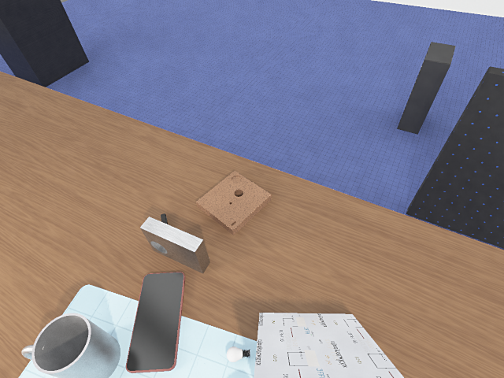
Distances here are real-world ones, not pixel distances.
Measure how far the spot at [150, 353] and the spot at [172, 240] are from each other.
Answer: Approx. 173 millimeters
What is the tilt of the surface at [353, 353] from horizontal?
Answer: Approx. 54 deg
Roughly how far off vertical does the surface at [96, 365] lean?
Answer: Approx. 0 deg
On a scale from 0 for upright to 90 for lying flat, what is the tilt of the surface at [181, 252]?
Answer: Approx. 0 deg
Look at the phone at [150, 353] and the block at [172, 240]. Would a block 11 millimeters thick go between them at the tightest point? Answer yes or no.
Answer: Yes
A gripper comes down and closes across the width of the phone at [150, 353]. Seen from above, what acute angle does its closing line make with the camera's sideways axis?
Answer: Approx. 1 deg
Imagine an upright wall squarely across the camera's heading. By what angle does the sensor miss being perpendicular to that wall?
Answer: Approx. 40 deg
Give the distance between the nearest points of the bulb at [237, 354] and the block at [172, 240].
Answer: Approx. 138 millimeters
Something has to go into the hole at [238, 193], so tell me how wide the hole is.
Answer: Approx. 20 millimeters
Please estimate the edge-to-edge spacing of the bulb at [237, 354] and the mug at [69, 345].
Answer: Approx. 167 millimeters
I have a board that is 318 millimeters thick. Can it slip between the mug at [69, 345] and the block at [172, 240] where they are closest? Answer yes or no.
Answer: No
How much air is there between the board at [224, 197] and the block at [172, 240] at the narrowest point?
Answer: Approx. 70 millimeters
